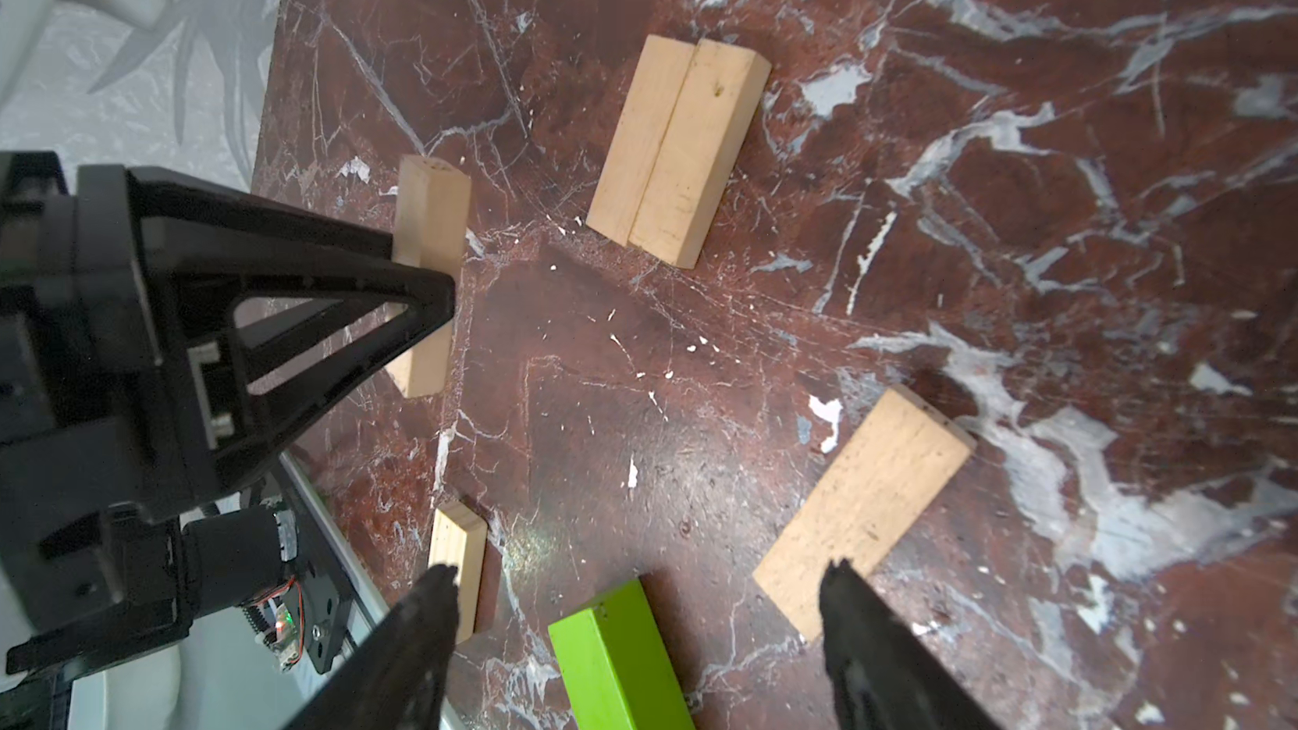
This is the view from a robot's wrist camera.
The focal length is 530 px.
Question: If the gripper were directly over the lime-green brick at (607, 640) but should be over the plank at (894, 468), which way should it shift to correct the error, left or right?
1. left 2. right
Answer: 2.

Question: Suppose I rotate this shot 90° clockwise to make it portrait. Will the plank at (894, 468) sit lower or higher in the frame than the lime-green brick at (607, 640)?
1. lower 2. higher
Answer: 1.

